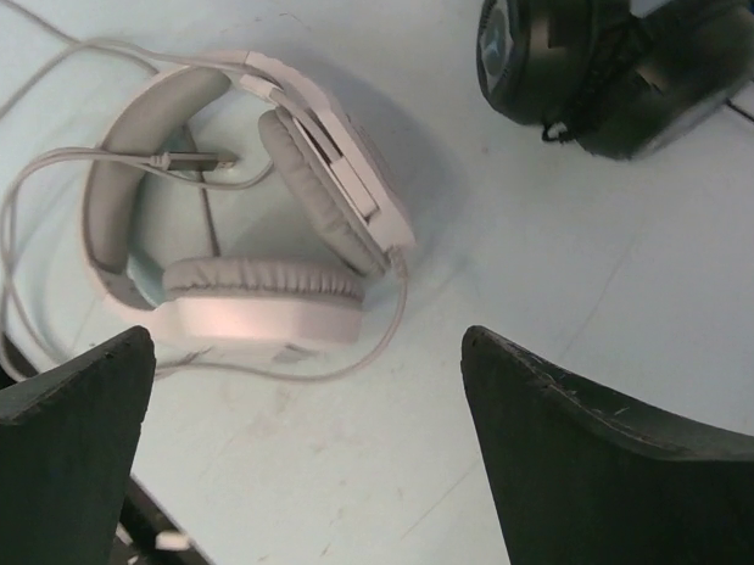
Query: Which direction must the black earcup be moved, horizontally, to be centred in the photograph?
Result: left
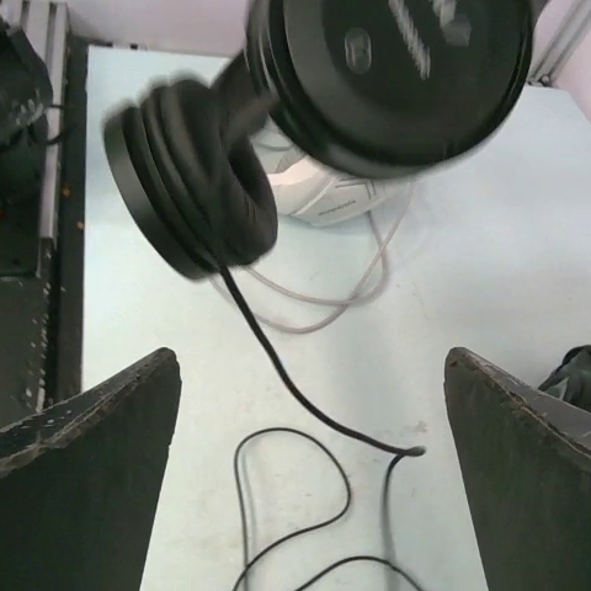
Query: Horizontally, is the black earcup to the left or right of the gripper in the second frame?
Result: left
